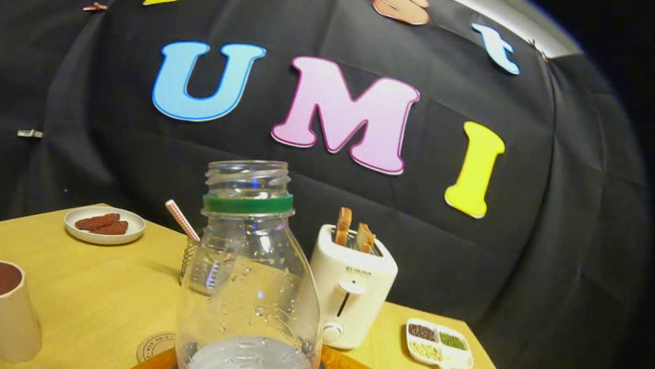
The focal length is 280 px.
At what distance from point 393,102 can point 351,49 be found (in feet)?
0.718

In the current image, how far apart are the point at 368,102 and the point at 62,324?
826 millimetres

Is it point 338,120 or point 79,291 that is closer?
point 79,291

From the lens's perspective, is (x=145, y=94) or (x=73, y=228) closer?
(x=73, y=228)

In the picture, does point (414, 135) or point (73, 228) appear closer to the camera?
point (73, 228)

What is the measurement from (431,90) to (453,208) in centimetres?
38.9

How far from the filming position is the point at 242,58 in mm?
711

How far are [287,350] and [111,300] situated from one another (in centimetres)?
37.3

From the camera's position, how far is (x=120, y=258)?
40.6 cm

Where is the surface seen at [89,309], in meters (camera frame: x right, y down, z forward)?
(-0.314, 0.182, 0.231)

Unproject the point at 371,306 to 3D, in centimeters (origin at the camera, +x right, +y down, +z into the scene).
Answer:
(7.1, 19.2, 35.7)

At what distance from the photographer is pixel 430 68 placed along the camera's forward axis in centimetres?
75.0

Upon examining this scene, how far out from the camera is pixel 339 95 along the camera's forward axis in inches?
28.34

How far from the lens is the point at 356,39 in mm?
737

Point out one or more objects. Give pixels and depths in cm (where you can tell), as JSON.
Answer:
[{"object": "table", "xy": [86, 302], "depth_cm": 24.2}, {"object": "bottle", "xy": [248, 327], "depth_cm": 7.9}, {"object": "coaster", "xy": [155, 347]}]

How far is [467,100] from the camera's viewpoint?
2.473 ft

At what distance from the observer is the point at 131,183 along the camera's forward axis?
27.74 inches

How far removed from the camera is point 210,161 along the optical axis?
69.3cm
